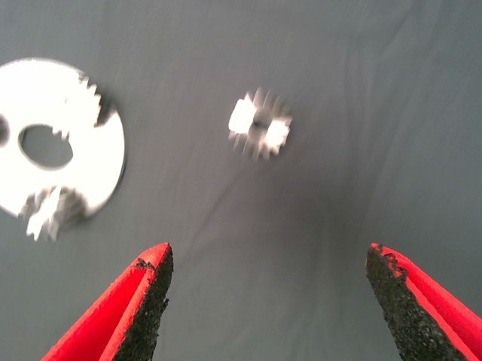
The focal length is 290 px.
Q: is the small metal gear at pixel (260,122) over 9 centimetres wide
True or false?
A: false
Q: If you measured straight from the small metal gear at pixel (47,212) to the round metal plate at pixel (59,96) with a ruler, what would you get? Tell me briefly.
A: Roughly 10.4 centimetres in a straight line.
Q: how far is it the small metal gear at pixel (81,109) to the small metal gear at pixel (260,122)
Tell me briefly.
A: 16.0 centimetres
